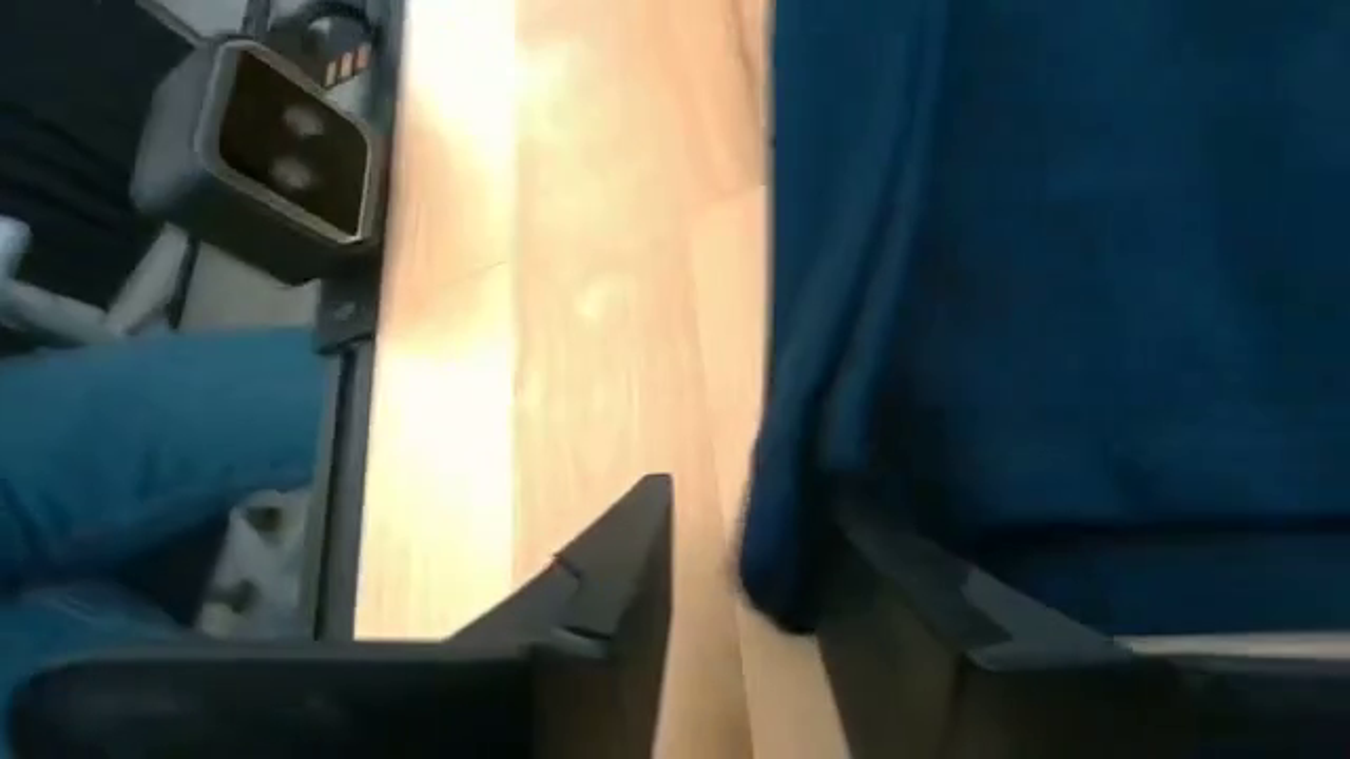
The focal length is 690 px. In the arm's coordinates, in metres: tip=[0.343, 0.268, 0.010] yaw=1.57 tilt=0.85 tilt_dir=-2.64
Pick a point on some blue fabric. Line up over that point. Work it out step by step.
Blue fabric: at (1062, 161)
Going straight down, the gripper lands at: (745, 498)
Error right in the picture ~ 0.054 m
Error up in the picture ~ 0.054 m
Picture right, in the arm's axes = (cos(yaw), sin(yaw)) = (cos(1.57), sin(1.57)) = (0.001, 1.000)
Picture up, in the arm's axes = (-sin(yaw), cos(yaw)) = (-1.000, 0.001)
Move = error right * picture right + error up * picture up = 0.054 * (0.001, 1.000) + 0.054 * (-1.000, 0.001) = (-0.054, 0.054) m
New position = tip + move = (0.343, 0.268) + (-0.054, 0.054) = (0.289, 0.322) m
Distance to move = sqrt((-0.054)**2 + 0.054**2) = 0.076 m
Already lined up (within 0.02 m)? 0.076 >= 0.02, so no
